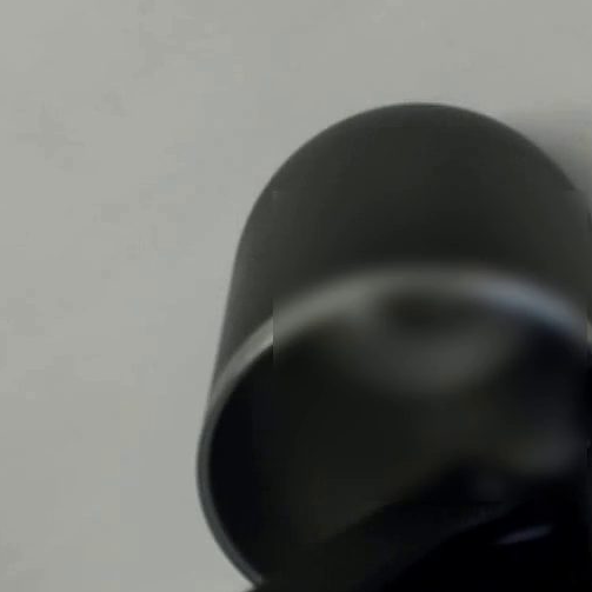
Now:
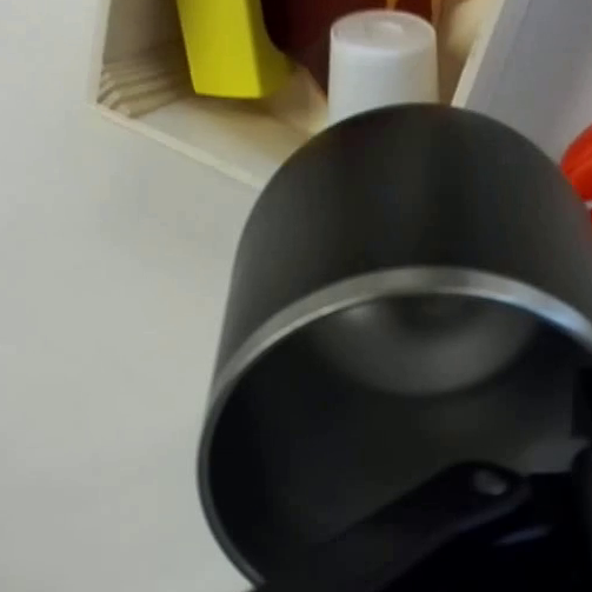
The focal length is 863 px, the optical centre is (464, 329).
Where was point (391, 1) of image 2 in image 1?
out of view
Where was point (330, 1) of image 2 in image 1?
out of view
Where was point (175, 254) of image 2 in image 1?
out of view
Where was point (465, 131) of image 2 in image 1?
moved
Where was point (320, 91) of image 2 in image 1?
out of view
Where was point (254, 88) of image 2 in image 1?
out of view
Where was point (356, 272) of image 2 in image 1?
moved
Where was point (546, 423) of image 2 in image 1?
moved
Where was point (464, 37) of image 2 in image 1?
out of view
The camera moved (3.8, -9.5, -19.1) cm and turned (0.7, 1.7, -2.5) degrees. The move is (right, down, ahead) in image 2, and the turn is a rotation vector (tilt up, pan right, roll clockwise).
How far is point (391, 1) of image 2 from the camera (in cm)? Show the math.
Match in image 1: out of view, so can't triangulate
Estimated depth ≈ 32.2 cm
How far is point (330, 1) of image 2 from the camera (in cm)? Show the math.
Match in image 1: out of view, so can't triangulate
Estimated depth ≈ 32.6 cm
